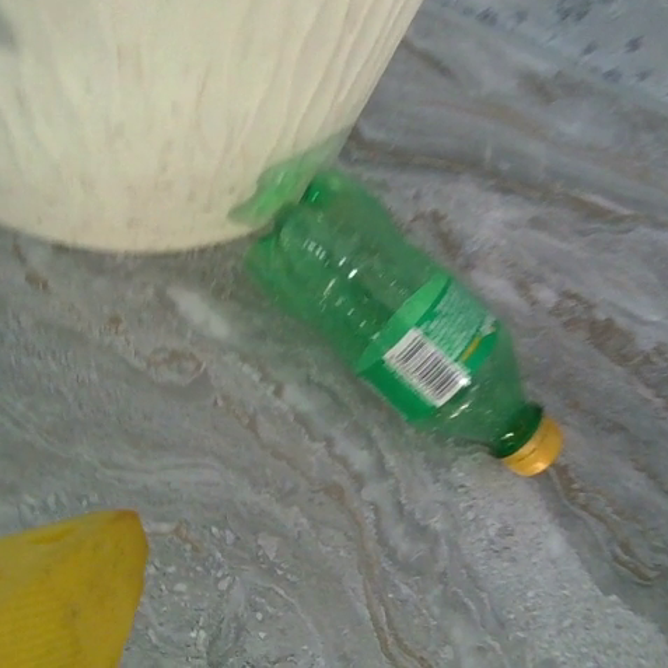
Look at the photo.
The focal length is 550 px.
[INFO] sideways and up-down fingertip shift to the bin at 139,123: left 3.2 inches and up 2.3 inches
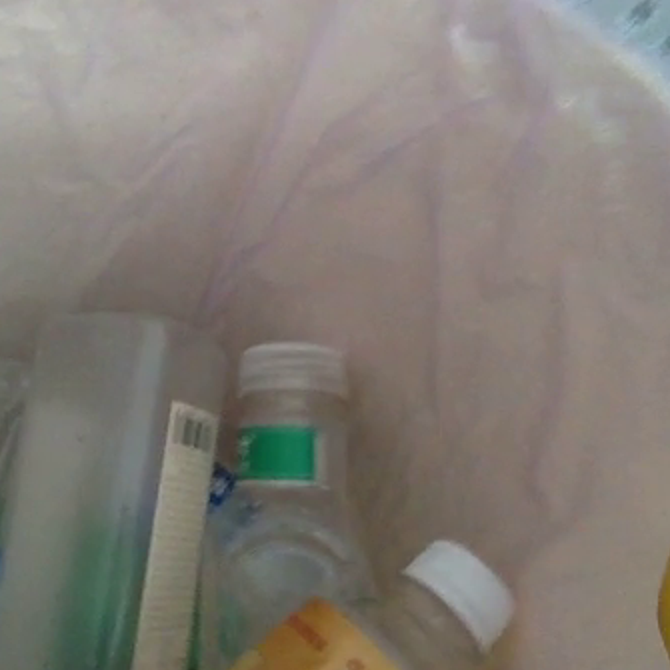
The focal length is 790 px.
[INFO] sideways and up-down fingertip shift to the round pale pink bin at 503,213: right 2.5 inches and up 0.1 inches
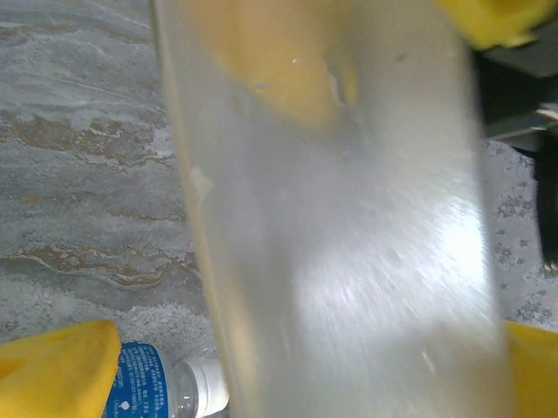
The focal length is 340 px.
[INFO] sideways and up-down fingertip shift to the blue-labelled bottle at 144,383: left 2.6 inches and down 2.7 inches
